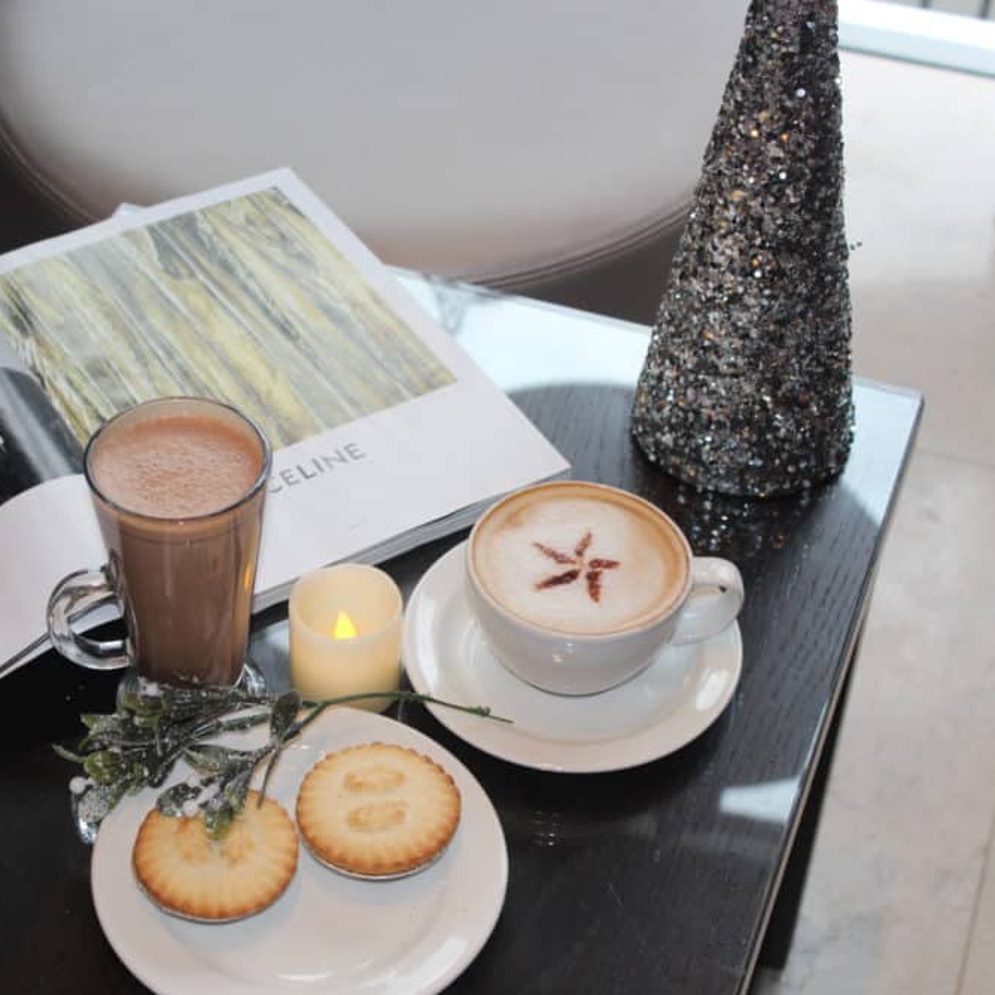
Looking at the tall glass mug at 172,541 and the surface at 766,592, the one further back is the surface at 766,592.
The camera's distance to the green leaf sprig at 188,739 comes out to 1.076 m.
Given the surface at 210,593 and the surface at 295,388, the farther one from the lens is the surface at 295,388.
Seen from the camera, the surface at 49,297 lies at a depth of 1.328 m.
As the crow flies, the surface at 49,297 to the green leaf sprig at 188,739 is 0.345 m.
